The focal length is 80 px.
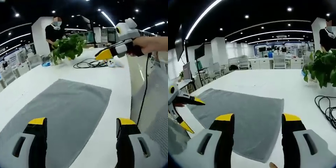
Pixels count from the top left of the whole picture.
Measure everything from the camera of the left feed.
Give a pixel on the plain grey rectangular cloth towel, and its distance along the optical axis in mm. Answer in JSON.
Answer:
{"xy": [59, 115], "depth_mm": 249}

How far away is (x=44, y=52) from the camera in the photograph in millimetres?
2777

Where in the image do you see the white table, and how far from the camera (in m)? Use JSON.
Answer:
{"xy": [37, 78], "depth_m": 0.567}

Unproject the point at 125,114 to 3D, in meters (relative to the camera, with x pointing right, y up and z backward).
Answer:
(0.143, -0.106, -0.218)

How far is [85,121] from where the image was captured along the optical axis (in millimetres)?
223

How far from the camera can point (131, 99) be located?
26.9 cm

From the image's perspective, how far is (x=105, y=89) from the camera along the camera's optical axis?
1.142ft

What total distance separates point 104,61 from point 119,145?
653 millimetres

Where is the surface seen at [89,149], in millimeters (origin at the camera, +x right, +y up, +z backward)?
(13, -173, -142)

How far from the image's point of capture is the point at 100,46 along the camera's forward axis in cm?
296.6

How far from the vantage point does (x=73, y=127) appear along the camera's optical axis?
0.208 metres

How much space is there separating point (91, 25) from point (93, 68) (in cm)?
170.7

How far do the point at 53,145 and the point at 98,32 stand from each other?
6.354m

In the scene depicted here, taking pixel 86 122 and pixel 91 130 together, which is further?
pixel 86 122

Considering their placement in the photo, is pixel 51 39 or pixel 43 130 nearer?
pixel 43 130

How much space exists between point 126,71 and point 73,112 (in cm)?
44.9

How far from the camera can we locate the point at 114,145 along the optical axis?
13.9cm

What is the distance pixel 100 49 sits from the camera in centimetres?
135.0

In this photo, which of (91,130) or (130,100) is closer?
(91,130)
